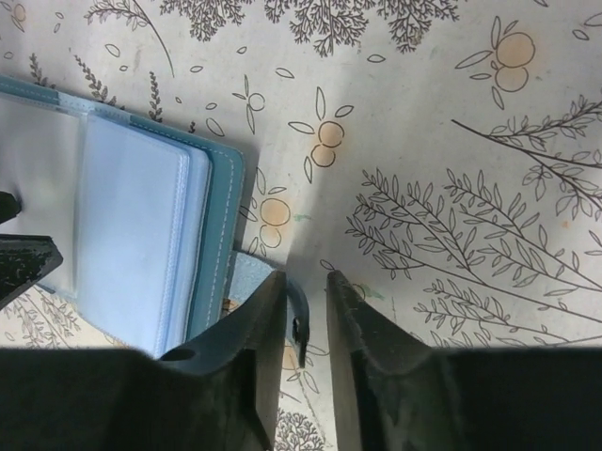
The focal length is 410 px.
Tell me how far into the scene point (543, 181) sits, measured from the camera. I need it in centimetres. 12.0 cm
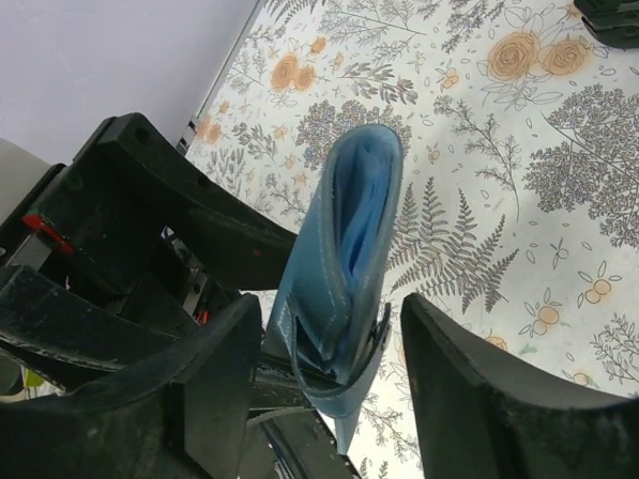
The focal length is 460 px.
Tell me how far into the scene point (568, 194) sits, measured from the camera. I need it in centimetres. 30.3 cm
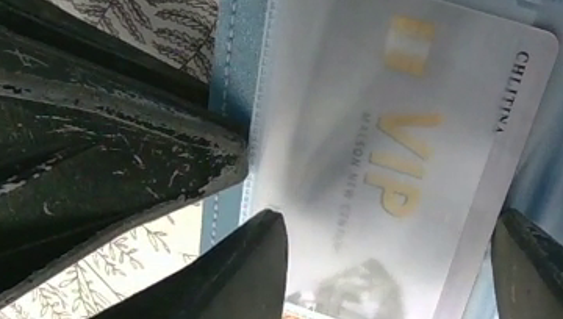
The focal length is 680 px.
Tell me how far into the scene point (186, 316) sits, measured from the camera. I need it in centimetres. 9.1 cm
